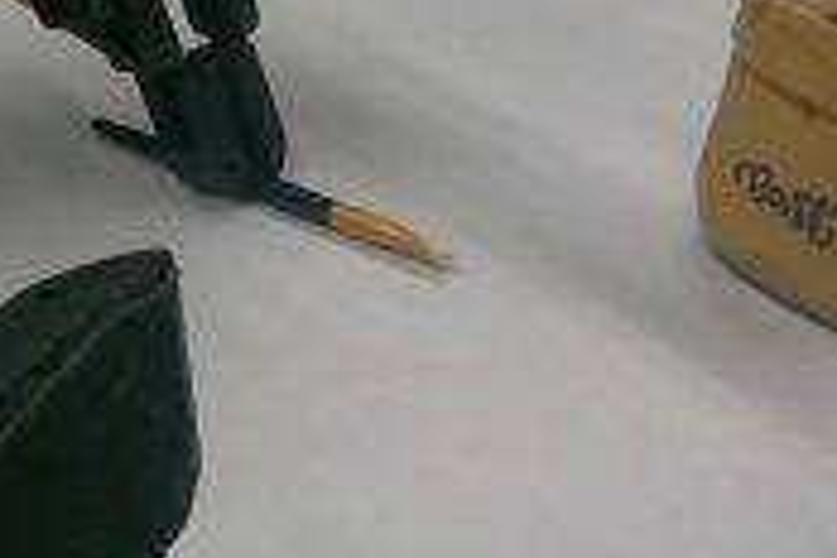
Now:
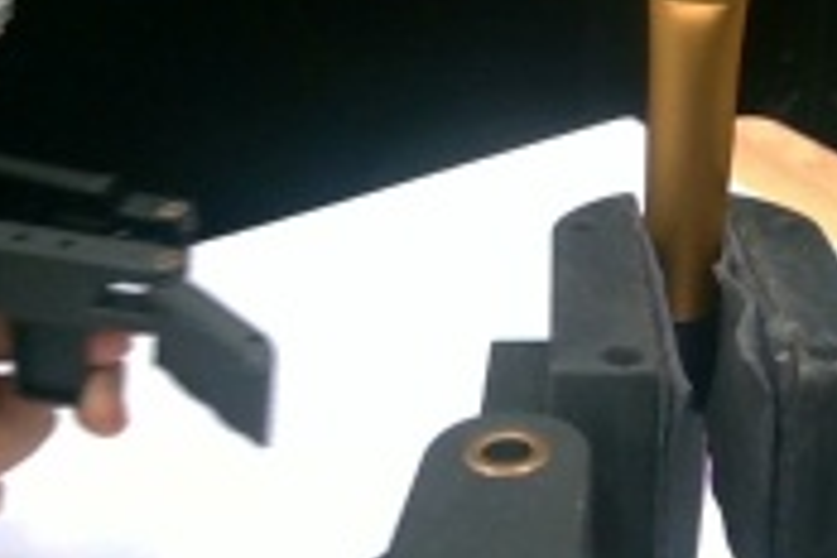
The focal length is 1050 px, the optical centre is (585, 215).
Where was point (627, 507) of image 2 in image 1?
on the gripper
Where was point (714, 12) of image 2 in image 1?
moved
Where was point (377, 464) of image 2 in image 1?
hidden
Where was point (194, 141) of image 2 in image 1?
out of view
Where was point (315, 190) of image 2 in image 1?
hidden
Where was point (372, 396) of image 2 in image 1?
out of view
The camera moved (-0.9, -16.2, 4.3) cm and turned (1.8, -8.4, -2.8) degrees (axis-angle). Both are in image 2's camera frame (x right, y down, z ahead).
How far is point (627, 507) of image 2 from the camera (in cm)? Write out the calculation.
In image 1: it moves with the camera, so can't triangulate
Estimated depth ≈ 7.8 cm
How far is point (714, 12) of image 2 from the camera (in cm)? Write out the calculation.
In image 1: it moved, so can't triangulate
Estimated depth ≈ 9.4 cm
